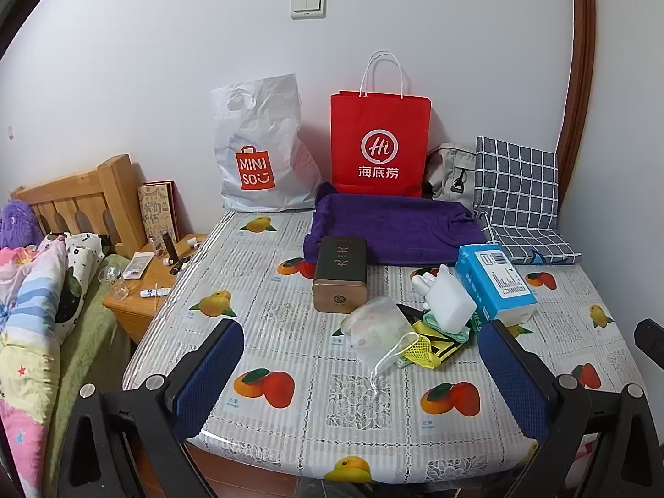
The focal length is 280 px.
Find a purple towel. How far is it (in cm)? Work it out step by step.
Position in the image: (406, 232)
Opposite edges: (312, 223), (477, 227)
Apparent size = sqrt((477 - 312)**2 + (227 - 223)**2) = 165 px
Real size ~ 36.2 cm
Depth = focal length * real size / apparent size = 280 * 36.2 / 165 = 61.4 cm
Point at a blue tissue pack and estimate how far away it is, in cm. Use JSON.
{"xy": [502, 296], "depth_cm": 39.5}
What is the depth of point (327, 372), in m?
0.348
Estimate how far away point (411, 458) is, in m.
0.252
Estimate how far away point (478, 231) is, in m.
0.578
